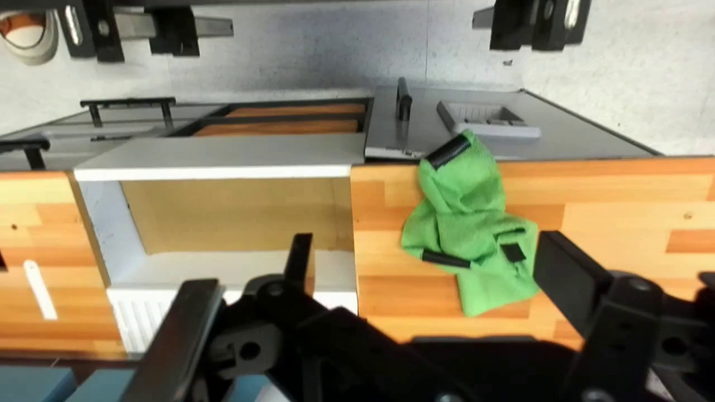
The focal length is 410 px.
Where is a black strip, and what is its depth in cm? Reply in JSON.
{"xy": [440, 258], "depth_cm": 43.5}
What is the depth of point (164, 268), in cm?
58.8
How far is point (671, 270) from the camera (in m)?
0.454
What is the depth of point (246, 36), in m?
0.950
